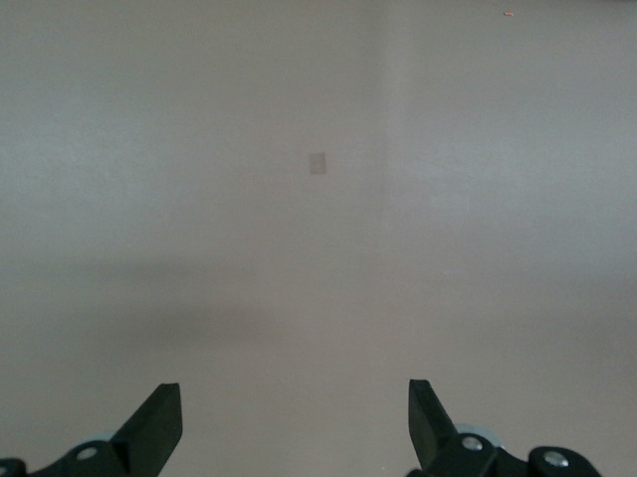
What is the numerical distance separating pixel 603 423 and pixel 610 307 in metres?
0.186

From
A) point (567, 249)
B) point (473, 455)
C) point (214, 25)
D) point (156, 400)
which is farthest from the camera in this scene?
point (567, 249)

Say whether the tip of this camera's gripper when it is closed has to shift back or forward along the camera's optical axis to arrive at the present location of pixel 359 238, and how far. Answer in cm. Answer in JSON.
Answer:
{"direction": "forward", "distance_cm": 39.4}

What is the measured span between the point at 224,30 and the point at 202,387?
510 millimetres

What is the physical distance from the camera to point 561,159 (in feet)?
1.834

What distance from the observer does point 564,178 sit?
0.562 meters

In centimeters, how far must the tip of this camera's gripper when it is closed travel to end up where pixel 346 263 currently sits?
40.1

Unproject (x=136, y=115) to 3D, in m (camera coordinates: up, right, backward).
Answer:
(0.176, -0.256, -0.530)

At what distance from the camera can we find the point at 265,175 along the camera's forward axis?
54.5 cm

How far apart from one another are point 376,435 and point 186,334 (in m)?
0.326

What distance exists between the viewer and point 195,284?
556 millimetres

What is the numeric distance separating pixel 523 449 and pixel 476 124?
506 mm

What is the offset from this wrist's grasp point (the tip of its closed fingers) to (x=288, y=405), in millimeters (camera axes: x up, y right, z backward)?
(-184, -40, -414)

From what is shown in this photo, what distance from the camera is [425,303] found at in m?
0.571

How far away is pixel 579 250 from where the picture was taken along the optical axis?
22.56 inches

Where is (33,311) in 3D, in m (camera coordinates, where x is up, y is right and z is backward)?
(-0.099, -0.415, -0.550)

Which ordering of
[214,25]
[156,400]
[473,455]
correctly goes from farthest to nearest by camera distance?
[214,25], [156,400], [473,455]

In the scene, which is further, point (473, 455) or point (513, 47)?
point (513, 47)

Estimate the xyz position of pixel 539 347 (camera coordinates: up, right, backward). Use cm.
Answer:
(-16.0, 33.4, -58.5)

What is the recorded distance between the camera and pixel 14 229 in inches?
21.17

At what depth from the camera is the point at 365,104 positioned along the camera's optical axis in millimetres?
541

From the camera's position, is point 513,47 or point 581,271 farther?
point 581,271

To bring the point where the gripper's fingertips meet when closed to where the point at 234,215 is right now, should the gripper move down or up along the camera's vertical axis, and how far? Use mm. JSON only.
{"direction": "up", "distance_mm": 102}

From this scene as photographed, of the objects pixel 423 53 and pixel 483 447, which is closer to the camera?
pixel 483 447

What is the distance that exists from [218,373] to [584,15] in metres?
0.735

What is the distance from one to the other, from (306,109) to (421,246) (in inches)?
10.09

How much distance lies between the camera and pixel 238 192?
54.6 cm
